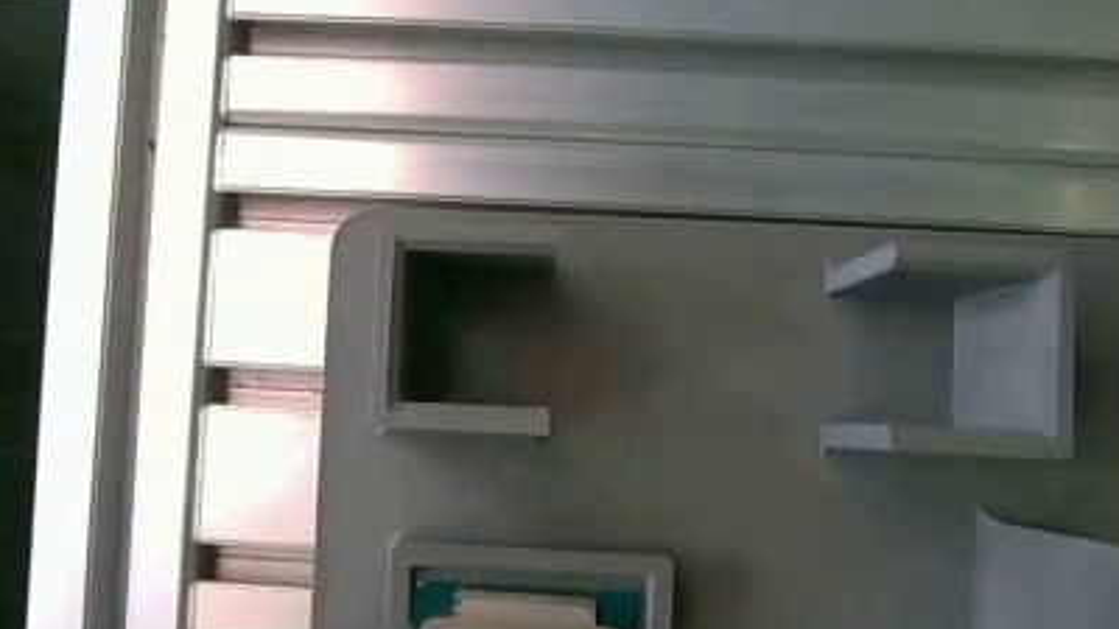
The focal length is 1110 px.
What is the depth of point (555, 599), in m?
0.23
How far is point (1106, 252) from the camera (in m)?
0.24
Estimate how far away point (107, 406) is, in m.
0.25
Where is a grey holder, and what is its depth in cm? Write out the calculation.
Location: (1002, 303)
Edge pixels: (945, 453), (953, 244)
Apparent span = sqrt((953 - 945)**2 + (453 - 244)**2) = 209 px
Physical span ~ 3.8 cm
Distance = focal length * physical span / apparent span = 1110 * 3.8 / 209 = 20.2 cm
